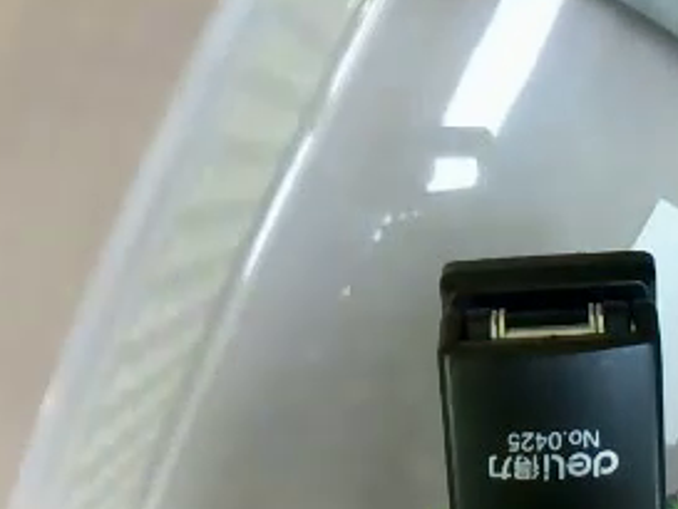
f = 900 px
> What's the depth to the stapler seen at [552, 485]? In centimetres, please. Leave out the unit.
9.9
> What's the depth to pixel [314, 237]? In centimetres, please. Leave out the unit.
20.5
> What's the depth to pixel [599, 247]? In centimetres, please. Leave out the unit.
20.2
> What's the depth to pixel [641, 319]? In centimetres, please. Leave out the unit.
10.2
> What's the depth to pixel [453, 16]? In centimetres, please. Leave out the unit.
19.8
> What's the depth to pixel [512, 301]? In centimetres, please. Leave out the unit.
11.0
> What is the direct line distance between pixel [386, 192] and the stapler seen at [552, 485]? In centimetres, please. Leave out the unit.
11.3
